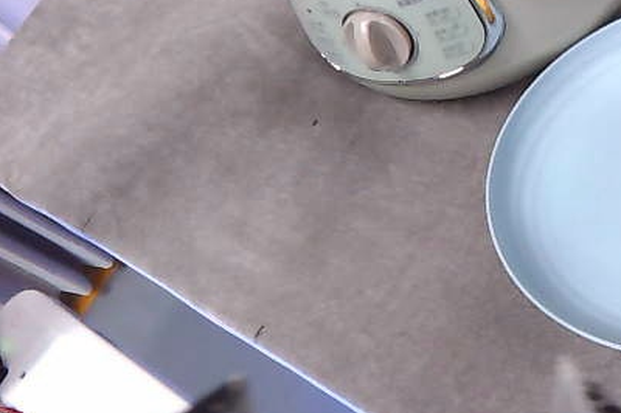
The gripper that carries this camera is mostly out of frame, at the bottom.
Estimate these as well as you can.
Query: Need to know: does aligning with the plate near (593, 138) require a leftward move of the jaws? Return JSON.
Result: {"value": false}
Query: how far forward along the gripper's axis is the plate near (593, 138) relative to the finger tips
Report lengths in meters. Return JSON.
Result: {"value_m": 0.263}
